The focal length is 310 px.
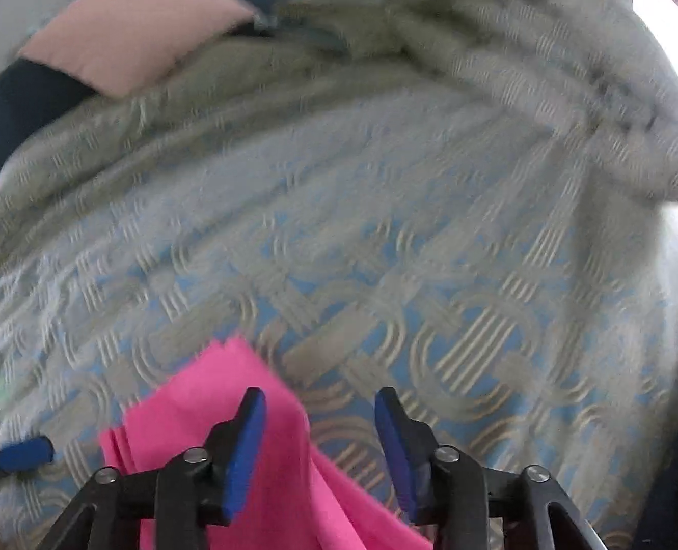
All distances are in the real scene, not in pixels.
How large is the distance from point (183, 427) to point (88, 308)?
0.15 m

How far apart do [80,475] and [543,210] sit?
409mm

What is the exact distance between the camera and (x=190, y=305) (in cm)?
19.1

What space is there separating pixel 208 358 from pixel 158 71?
596mm

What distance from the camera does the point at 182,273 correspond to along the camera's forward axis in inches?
8.26

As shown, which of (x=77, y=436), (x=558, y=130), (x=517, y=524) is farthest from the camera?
(x=558, y=130)

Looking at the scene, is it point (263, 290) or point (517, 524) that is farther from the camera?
point (263, 290)

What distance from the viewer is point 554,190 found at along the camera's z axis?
26.6 cm

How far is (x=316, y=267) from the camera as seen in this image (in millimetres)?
206

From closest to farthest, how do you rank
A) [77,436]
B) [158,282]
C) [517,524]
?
[517,524], [77,436], [158,282]

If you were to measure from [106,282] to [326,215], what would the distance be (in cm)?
18.9

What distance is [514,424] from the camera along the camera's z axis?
5.31 inches

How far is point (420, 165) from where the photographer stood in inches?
11.14

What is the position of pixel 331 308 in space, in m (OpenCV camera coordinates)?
(-0.004, 0.020, 0.186)

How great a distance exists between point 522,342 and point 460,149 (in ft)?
0.74

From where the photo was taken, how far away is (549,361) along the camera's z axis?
0.16 metres

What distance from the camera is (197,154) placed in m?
0.32

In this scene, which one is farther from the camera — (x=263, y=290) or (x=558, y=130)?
(x=558, y=130)

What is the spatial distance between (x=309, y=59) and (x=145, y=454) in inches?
23.08

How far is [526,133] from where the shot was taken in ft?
1.15

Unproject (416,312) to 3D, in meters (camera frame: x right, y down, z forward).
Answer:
(0.046, 0.021, 0.182)

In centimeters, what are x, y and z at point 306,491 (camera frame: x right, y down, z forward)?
(-1.4, 9.6, 11.5)

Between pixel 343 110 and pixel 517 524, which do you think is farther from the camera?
pixel 343 110
